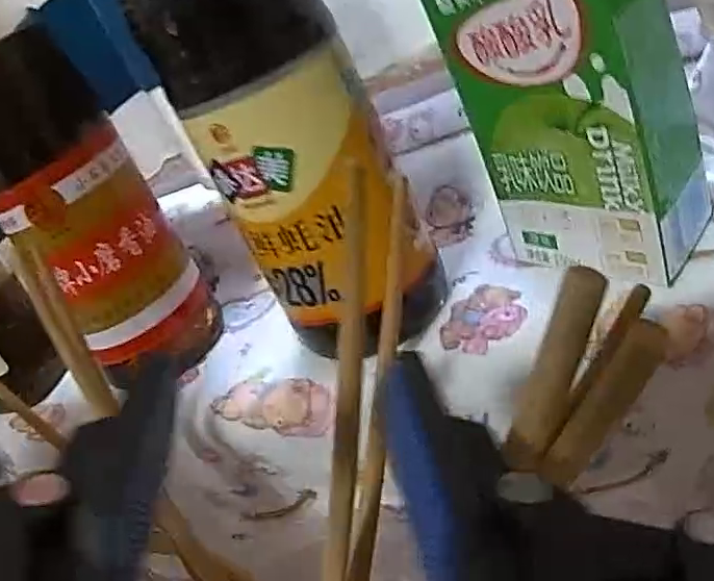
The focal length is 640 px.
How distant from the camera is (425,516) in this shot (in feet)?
0.287

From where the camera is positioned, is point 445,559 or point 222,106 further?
point 222,106

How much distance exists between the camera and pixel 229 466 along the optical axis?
0.761 feet

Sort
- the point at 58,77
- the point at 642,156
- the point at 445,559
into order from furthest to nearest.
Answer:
the point at 58,77 → the point at 642,156 → the point at 445,559

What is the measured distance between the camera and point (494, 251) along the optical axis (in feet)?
0.772

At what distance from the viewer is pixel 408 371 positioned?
0.370ft

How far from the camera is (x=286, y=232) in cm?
19.1

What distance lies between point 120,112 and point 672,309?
22.3 cm

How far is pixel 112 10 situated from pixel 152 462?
0.175m

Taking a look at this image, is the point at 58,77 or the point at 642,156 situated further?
the point at 58,77

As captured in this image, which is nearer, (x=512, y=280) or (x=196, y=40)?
(x=196, y=40)

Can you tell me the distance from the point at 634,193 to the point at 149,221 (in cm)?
17.7

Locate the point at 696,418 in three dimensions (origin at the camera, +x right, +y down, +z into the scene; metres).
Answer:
(0.117, 0.047, 0.194)

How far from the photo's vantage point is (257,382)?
0.230 m

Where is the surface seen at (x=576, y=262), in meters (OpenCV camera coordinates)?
(0.072, -0.008, 0.202)

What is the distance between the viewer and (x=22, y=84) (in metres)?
0.201

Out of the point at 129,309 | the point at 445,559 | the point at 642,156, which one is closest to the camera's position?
the point at 445,559

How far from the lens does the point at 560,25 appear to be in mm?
152

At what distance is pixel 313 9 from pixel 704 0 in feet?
0.356

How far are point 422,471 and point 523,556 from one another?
0.022 m

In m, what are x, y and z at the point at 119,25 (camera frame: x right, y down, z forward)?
(-0.087, -0.096, 0.207)

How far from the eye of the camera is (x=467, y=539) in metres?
0.078

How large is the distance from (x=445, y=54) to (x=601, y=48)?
55mm
